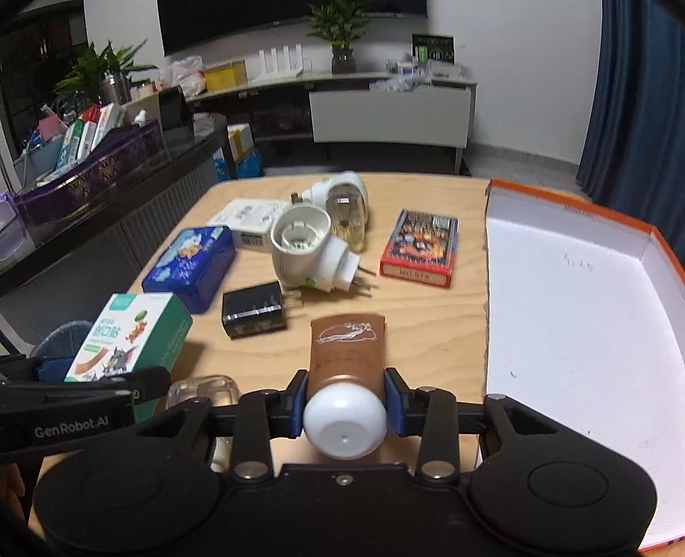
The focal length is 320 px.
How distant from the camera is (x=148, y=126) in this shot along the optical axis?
0.38m

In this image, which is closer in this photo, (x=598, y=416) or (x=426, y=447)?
(x=426, y=447)

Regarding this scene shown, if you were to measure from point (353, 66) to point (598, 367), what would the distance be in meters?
1.40

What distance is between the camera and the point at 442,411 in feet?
0.27

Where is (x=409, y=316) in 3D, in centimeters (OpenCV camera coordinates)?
(4.8, 1.1, 22.8)

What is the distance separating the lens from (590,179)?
114.0cm

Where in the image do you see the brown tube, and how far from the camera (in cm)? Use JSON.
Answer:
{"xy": [348, 352], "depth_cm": 13.5}

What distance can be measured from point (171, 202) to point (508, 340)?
20.91 inches

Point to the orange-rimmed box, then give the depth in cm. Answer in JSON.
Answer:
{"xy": [570, 205], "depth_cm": 26.7}

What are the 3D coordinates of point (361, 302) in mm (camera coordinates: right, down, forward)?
(14, 0, 242)

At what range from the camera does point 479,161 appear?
54.41 inches

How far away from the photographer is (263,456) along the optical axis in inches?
2.44

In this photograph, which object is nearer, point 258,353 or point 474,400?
point 474,400

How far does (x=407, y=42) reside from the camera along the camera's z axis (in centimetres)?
110.3

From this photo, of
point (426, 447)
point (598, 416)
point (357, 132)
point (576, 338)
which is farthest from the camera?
point (357, 132)

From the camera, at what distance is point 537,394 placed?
17.2 centimetres

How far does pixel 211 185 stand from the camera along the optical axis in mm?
610

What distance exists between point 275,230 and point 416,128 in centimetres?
106.0

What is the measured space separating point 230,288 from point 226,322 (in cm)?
6.0
